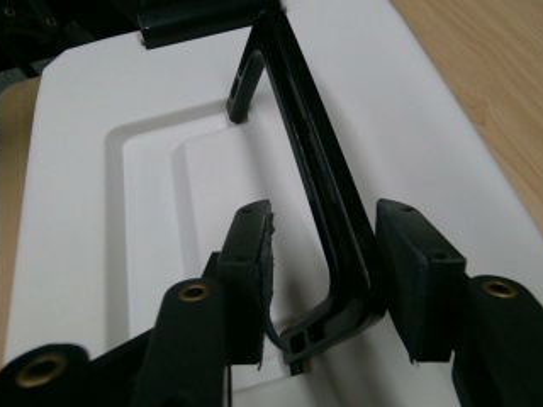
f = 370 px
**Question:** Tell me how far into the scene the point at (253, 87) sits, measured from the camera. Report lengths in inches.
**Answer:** ~5.6 inches

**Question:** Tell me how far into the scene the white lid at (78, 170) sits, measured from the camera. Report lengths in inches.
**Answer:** ~6.0 inches

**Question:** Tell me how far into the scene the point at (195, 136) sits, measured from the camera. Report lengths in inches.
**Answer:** ~6.2 inches

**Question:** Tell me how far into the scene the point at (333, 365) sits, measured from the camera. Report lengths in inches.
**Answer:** ~4.1 inches

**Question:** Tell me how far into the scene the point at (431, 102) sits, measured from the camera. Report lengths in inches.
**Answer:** ~5.7 inches

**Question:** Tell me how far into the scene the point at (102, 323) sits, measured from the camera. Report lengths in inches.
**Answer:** ~4.7 inches

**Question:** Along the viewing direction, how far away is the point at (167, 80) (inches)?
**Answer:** ~6.7 inches

